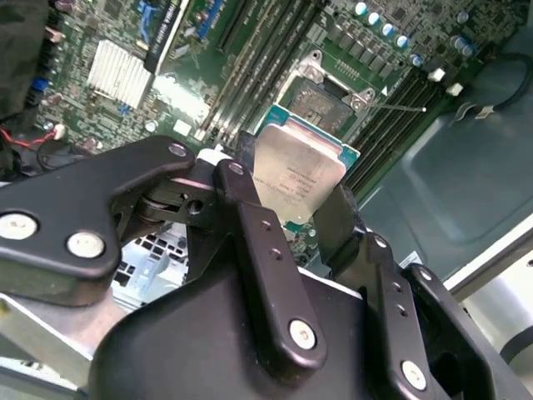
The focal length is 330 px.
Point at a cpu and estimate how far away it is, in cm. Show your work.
Position in the image: (299, 171)
Edges: (254, 146), (329, 193)
Size in the image = √((329 − 254)² + (193 − 146)²) = 89 px
Real size ≈ 4.0 cm
Distance = focal length × real size / size in the image = 330 × 4.0 / 89 = 14.8 cm
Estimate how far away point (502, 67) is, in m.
0.24
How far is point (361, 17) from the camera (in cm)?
25.0
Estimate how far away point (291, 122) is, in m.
0.14
